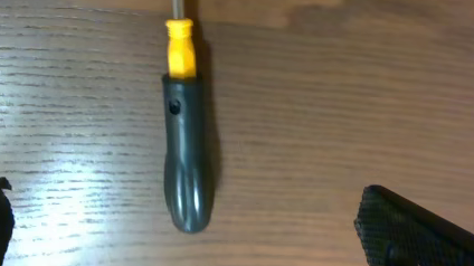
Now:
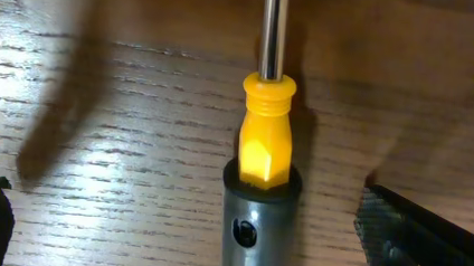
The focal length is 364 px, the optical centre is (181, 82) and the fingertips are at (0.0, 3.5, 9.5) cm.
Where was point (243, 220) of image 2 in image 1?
[173, 100]
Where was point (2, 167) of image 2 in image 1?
[29, 95]
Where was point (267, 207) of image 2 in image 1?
[183, 86]
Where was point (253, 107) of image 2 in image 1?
[171, 34]
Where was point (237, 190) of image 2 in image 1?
[168, 83]
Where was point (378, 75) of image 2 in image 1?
[237, 18]
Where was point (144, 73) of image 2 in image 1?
[114, 26]
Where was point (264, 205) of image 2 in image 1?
[182, 85]
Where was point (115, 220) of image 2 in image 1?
[102, 127]
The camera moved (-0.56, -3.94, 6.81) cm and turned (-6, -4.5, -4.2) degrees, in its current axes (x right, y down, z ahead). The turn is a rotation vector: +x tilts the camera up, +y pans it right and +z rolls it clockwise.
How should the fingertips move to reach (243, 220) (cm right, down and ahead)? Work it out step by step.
Match in image 1: (173, 100)
Lens distortion: small
With the camera's turn undone = (173, 100) rotated by (6, 4.5, 4.2) degrees = (202, 62)
Shift in y = 62 − 220 = -158 px
Pixels from centre = 62 − 82 = -20 px
Depth = (focal length × move down − pixels from centre × move ahead) / shift = (364 × (-3.94) − (-20) × 6.81) / (-158) = (-1434.16 − (-136.2)) / (-158) = -1297.96 / (-158) = 8.2 cm
Right of the camera = (x − centre x) × depth / focal length = (243 − 181) × 8.2 / 364 = 1.4 cm
Down from the camera = (y − centre y) × depth / focal length = (220 − 82) × 8.2 / 364 = 3.1 cm
Offset = (right, down, depth) − fingertips = (1.4, 3.1, 8.2) − (0.0, 3.5, 9.5) = (1.4, -0.4, -1.3) cm
Between the fingers? yes
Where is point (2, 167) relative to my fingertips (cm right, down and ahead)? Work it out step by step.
Match in image 1: (29, 95)
Lens distortion: small
With the camera's turn undone = (29, 95) rotated by (6, 4.5, 4.2) degrees = (62, 47)
Shift in y = 47 − 167 = -120 px
Pixels from centre = 47 − 82 = -35 px
Depth = (focal length × move down − pixels from centre × move ahead) / shift = (364 × (-3.94) − (-35) × 6.81) / (-120) = (-1434.16 − (-238.35)) / (-120) = -1195.81 / (-120) = 10.0 cm
Right of the camera = (x − centre x) × depth / focal length = (2 − 181) × 10.0 / 364 = -4.9 cm
Down from the camera = (y − centre y) × depth / focal length = (167 − 82) × 10.0 / 364 = 2.3 cm
Offset = (right, down, depth) − fingertips = (-4.9, 2.3, 10.0) − (0.0, 3.5, 9.5) = (-4.9, -1.2, 0.5) cm
Between the fingers? maybe
